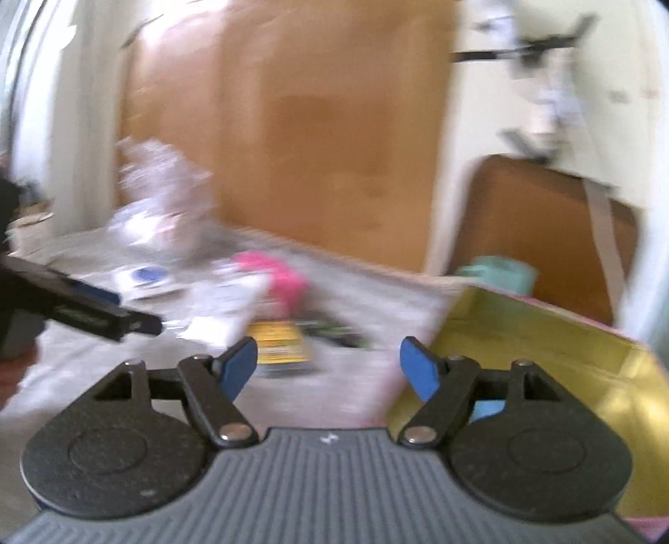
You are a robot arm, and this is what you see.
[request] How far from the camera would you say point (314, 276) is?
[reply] 52.0 cm.
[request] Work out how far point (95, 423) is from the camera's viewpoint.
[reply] 4.8 cm.
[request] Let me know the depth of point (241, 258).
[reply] 47.1 cm.
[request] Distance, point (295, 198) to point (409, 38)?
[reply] 32.7 cm.
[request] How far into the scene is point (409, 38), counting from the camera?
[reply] 36.6 cm.
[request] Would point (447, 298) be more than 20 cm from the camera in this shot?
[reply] Yes.
